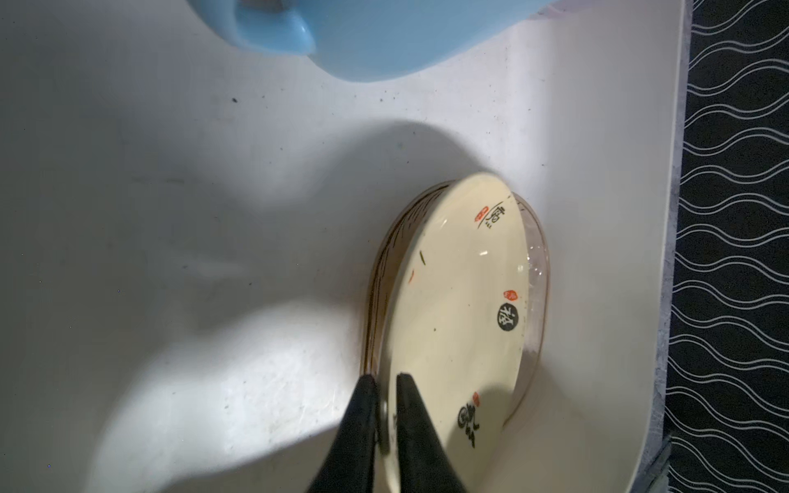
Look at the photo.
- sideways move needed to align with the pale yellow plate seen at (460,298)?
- Right: 4.2 cm
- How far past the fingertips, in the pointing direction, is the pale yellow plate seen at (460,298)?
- 6.0 cm
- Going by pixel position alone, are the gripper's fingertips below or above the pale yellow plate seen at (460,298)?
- Below
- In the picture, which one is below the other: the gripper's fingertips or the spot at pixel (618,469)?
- The spot at pixel (618,469)
